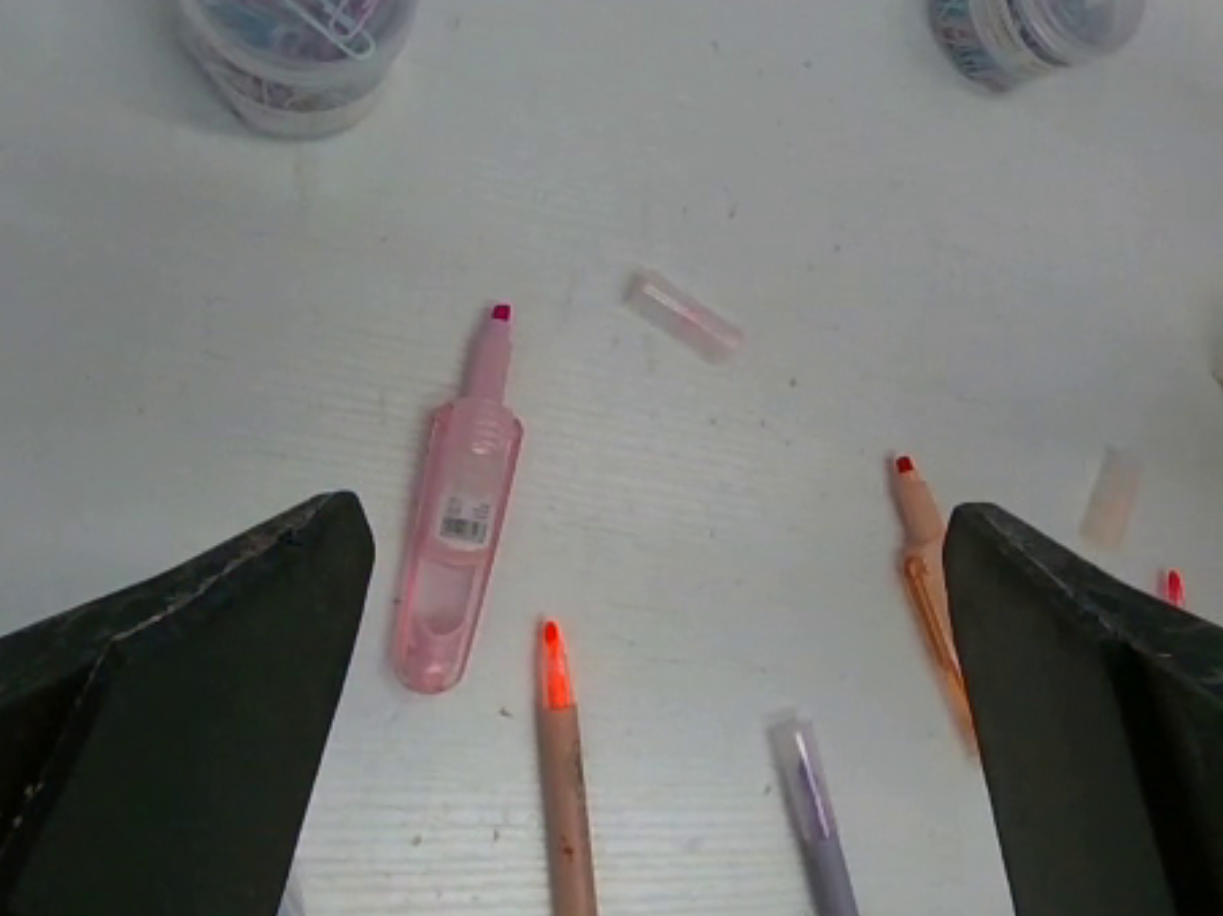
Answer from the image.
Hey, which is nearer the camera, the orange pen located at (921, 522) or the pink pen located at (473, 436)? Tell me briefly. Going with the pink pen.
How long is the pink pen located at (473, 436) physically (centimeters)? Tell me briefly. around 11.8 centimeters
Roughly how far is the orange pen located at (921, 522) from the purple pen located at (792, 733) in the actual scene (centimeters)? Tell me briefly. 8.7 centimeters or so.
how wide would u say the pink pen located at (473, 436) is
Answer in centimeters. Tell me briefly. The pink pen located at (473, 436): about 2.6 centimeters.
